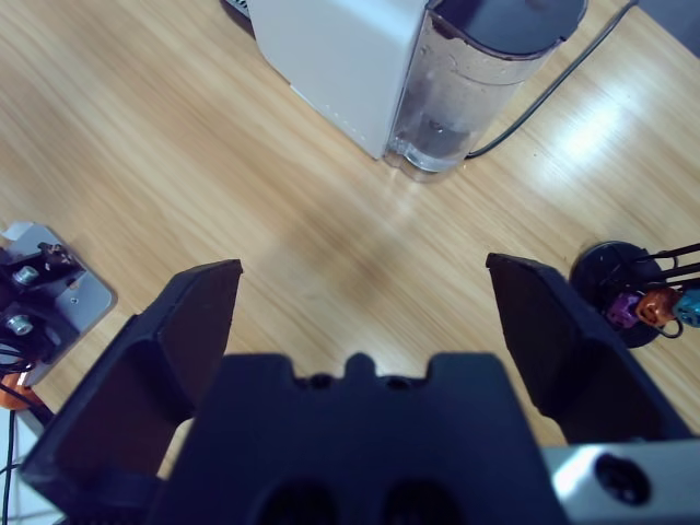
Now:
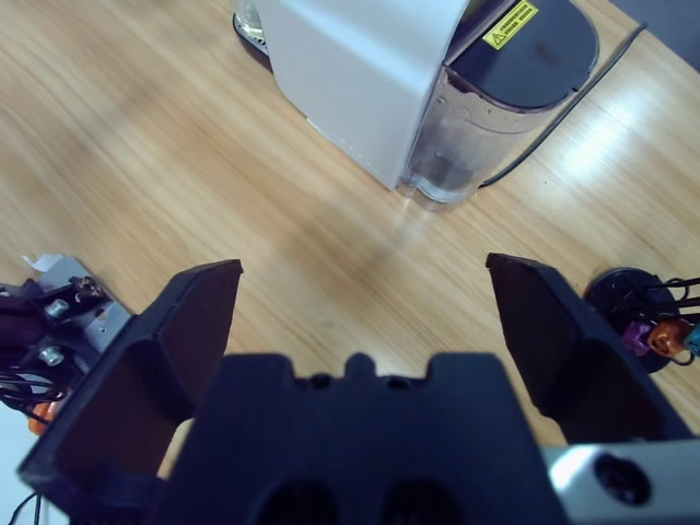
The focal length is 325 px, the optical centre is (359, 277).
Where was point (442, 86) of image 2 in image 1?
[426, 33]
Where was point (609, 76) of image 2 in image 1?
[600, 50]
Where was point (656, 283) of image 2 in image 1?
[645, 255]
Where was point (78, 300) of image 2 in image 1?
[48, 268]
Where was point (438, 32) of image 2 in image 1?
out of view
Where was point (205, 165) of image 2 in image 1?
[183, 132]
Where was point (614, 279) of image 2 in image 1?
[602, 252]
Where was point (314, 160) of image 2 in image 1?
[298, 128]
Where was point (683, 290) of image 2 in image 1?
[671, 261]
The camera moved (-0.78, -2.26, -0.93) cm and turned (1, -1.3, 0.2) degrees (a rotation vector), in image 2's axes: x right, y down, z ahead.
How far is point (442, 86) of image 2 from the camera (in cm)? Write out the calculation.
Same point in image 1: (426, 33)
Lens distortion: small
Without the rotation = (426, 33) rotated by (-1, 1.3, -0.2) degrees = (432, 40)
Parallax in y = 40 - 86 = -46 px
Pixels from centre = 40 - 277 = -237 px
Depth = (focal length * move down - pixels from centre * move ahead) / parallax = (325 * (-2.26) - (-237) * (-0.93)) / (-46) = (-734.5 - 220.41) / (-46) = -954.91 / (-46) = 20.8 cm
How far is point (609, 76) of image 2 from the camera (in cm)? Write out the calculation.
Same point in image 1: (600, 50)
Lens distortion: too large to triangulate
Depth by eye ~ 39.5 cm
